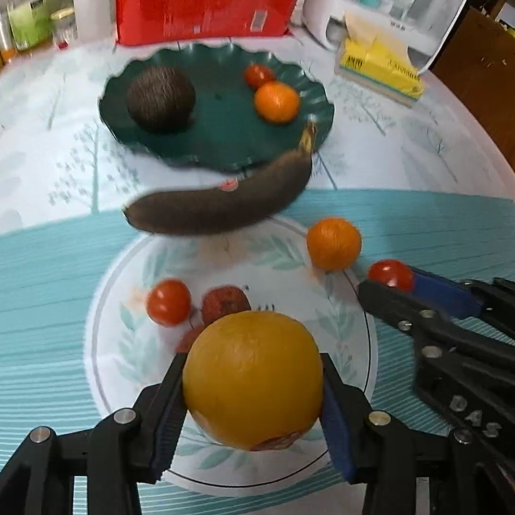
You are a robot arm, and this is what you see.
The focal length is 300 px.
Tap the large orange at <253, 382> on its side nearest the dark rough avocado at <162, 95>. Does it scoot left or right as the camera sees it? Right.
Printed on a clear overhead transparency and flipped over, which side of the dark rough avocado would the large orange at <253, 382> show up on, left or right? Left.
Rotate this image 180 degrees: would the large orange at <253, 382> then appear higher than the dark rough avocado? Yes.
